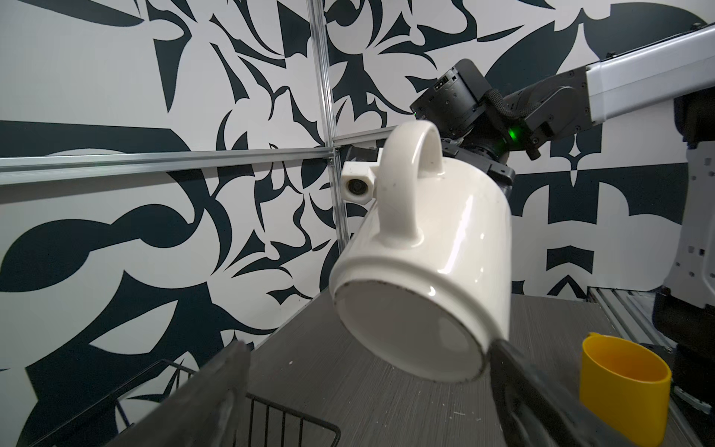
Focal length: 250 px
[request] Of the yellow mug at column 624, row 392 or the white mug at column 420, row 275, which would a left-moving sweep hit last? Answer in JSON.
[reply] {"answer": "the white mug"}
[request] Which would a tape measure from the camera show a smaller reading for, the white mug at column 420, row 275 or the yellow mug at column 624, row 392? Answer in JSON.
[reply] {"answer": "the white mug"}
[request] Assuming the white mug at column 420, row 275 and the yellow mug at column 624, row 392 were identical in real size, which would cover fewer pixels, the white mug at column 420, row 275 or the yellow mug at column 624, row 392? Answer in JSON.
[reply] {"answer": "the yellow mug"}
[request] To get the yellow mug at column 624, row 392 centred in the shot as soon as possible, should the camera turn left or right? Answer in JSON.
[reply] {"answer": "right"}
